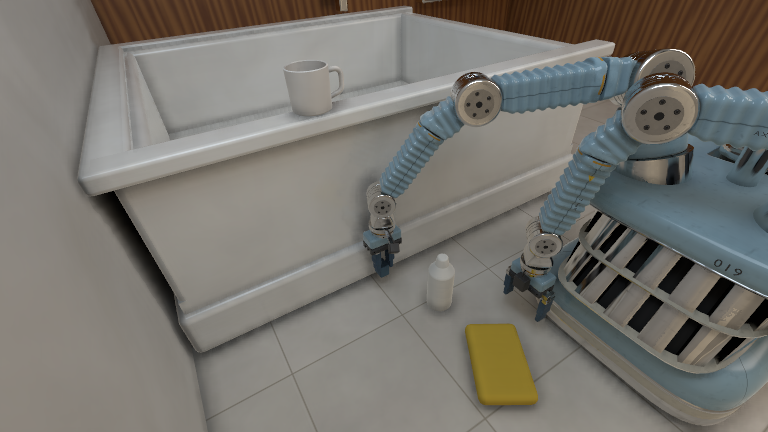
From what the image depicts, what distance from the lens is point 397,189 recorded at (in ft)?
2.800

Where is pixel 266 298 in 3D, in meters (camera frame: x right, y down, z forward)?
(-0.304, 0.213, 0.930)

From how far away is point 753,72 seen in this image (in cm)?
197.8

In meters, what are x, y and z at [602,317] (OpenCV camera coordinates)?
(0.468, 0.217, 0.770)

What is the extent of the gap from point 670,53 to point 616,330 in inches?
22.16

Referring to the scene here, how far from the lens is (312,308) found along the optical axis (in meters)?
1.025

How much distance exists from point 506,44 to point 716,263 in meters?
1.077

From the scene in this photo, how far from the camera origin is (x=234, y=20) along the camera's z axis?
6.985ft

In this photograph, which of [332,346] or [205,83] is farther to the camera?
[205,83]

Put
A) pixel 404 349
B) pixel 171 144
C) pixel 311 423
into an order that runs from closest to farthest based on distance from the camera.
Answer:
pixel 171 144, pixel 311 423, pixel 404 349

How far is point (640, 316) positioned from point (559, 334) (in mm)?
225

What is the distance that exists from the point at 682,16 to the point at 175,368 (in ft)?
9.942

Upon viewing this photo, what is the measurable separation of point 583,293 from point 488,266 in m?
0.341

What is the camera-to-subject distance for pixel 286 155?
2.554 feet

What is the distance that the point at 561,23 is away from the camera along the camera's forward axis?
279.1 centimetres

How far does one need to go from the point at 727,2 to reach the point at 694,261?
2.259 metres

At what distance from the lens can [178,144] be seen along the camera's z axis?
663 millimetres

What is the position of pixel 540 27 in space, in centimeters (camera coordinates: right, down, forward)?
(128.4, -154.7, 295.0)

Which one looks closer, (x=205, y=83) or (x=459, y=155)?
(x=459, y=155)

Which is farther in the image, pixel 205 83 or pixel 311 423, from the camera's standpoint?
pixel 205 83

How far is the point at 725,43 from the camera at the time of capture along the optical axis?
6.674ft

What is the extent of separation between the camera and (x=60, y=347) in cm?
35.5

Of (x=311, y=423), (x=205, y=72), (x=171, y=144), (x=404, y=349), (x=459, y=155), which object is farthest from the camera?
(x=205, y=72)
